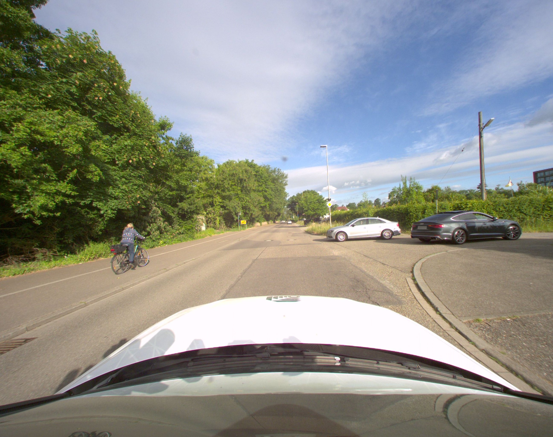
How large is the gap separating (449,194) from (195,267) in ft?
99.8

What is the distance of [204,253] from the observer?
1115 cm

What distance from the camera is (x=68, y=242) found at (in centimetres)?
1071

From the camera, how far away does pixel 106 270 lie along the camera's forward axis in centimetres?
645

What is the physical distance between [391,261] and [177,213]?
1756 cm

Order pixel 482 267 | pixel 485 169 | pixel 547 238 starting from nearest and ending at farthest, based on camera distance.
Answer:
pixel 482 267 → pixel 547 238 → pixel 485 169

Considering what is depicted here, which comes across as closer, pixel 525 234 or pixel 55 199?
pixel 55 199

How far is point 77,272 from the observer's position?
7.02 meters

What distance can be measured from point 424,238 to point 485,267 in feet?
14.7

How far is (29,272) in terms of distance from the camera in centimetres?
698

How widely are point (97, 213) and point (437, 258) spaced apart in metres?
14.9

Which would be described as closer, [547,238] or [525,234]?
[547,238]

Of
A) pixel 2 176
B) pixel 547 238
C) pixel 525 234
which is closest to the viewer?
pixel 2 176

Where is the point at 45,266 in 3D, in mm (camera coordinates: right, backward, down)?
(-8741, -7696, 1800)

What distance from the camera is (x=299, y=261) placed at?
695 cm

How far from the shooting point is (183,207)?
1726cm

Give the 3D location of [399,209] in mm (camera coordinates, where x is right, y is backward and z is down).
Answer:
(9949, -17231, -672)

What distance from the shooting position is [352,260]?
6.74m

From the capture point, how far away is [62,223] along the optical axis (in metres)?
9.51

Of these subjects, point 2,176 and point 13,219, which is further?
point 13,219

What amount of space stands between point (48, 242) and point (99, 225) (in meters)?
1.94

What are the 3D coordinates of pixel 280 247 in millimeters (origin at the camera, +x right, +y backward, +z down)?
(-12, -11025, 1596)

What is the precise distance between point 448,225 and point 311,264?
6522 millimetres
